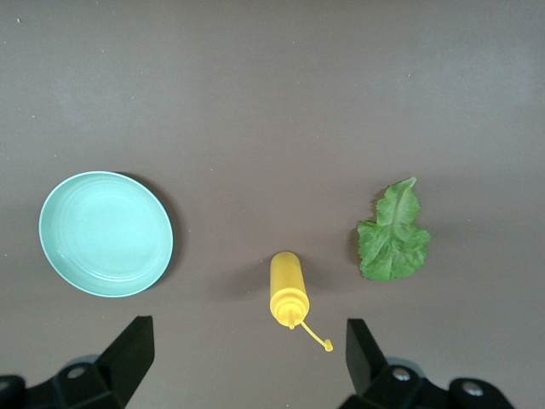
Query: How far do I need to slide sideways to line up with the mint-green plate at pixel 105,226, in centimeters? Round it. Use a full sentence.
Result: I need to move sideways to line up with the mint-green plate at pixel 105,226, and the move is 25 cm left.
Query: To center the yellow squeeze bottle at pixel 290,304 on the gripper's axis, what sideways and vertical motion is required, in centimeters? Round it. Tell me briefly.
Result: You'd move 3 cm right and 8 cm down.
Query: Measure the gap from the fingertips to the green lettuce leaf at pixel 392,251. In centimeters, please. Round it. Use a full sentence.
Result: The straight-line distance between the gripper tips and the green lettuce leaf at pixel 392,251 is 41 cm.
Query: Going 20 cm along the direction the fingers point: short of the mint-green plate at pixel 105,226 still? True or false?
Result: True
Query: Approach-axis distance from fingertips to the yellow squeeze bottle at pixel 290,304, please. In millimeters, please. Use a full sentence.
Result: For the fingertips to be even with the yellow squeeze bottle at pixel 290,304, the arm must advance 208 mm.
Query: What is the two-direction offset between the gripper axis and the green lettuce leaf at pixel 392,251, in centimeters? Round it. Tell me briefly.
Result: Move 20 cm right and 5 cm down.
